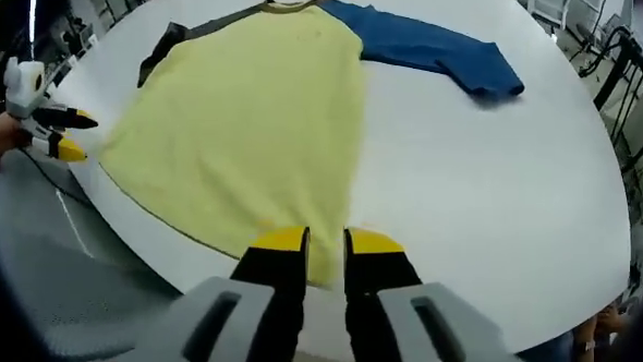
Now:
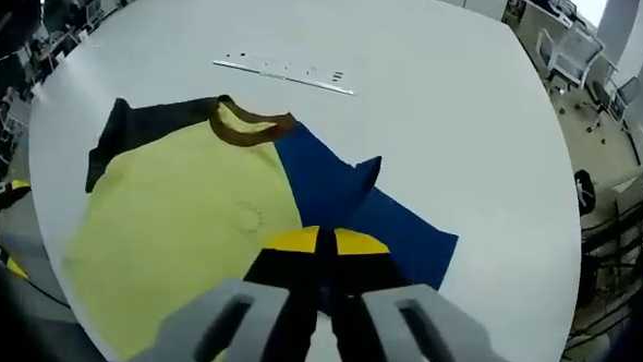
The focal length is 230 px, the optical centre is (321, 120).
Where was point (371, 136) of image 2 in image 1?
[380, 0]
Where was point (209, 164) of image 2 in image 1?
[270, 23]
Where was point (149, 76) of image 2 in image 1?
[191, 17]
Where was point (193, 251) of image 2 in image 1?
[267, 57]
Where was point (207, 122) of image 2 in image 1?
[260, 12]
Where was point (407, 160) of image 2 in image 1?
[407, 5]
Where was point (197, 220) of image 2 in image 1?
[268, 43]
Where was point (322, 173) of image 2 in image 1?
[354, 10]
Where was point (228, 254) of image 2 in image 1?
[299, 49]
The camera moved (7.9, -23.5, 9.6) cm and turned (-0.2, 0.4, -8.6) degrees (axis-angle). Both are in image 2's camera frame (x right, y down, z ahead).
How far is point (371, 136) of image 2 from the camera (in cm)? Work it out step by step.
Match in image 1: (380, 0)
Lens distortion: too large to triangulate
Depth by eye ~ 29.4 cm
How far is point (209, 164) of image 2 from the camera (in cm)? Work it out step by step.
Match in image 1: (270, 23)
Lens distortion: too large to triangulate
Depth by eye ~ 26.6 cm
